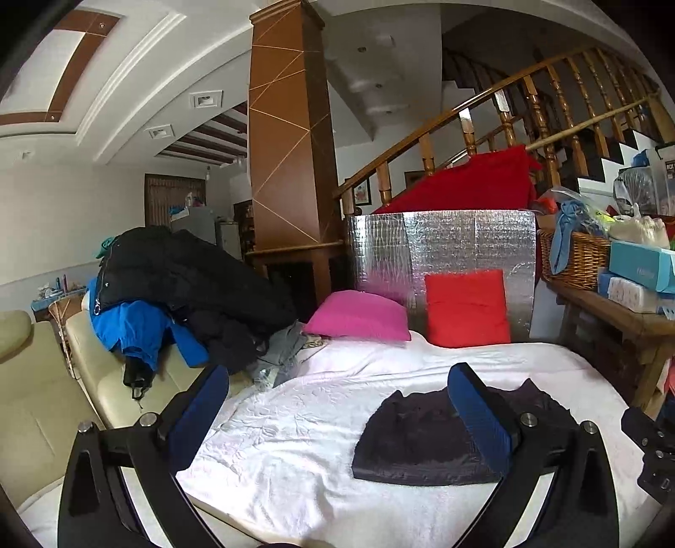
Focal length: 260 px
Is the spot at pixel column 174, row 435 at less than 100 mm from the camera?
yes
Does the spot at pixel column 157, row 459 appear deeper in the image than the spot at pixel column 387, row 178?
no
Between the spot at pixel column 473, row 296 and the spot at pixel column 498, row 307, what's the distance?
130 mm
